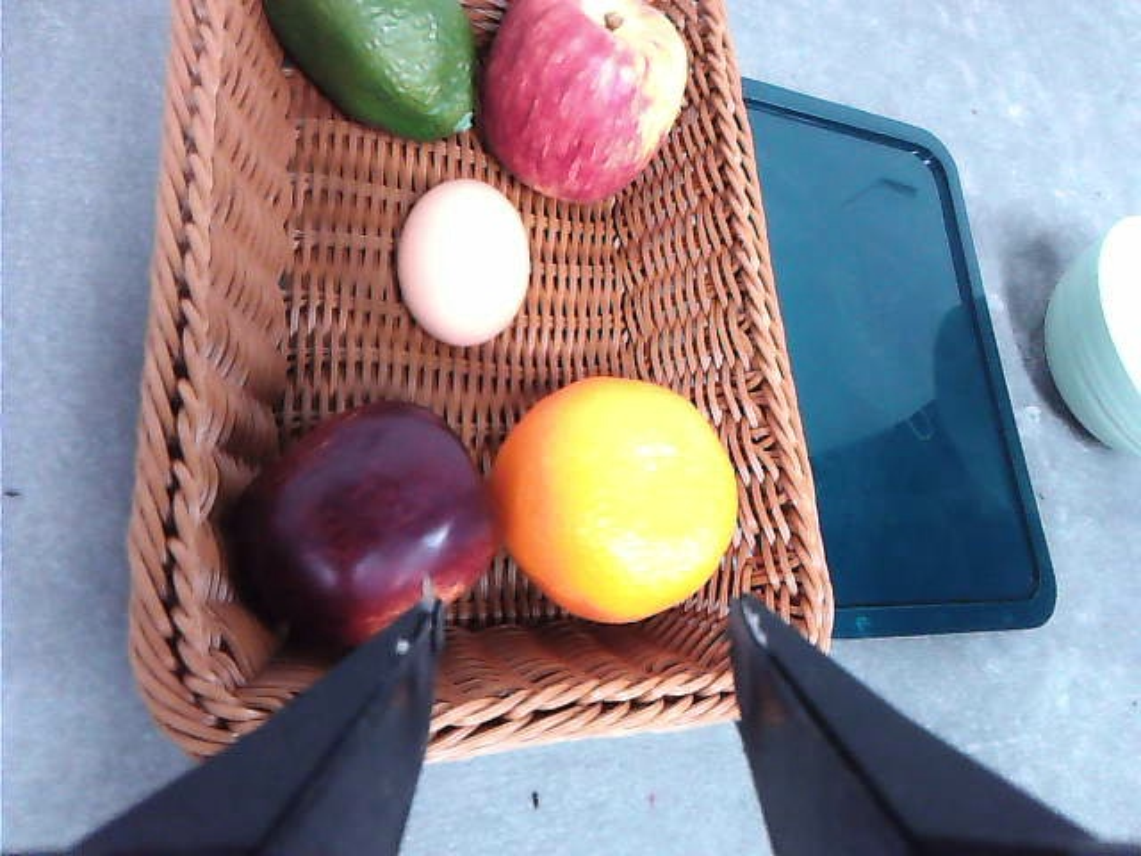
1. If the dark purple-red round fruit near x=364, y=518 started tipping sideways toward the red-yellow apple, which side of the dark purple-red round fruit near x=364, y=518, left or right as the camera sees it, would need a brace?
right
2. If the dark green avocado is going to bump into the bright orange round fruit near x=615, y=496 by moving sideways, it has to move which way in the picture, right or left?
right
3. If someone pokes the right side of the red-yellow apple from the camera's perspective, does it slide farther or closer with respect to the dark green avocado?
closer
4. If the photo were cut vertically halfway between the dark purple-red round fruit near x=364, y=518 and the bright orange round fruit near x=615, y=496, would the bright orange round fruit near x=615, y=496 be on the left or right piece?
right
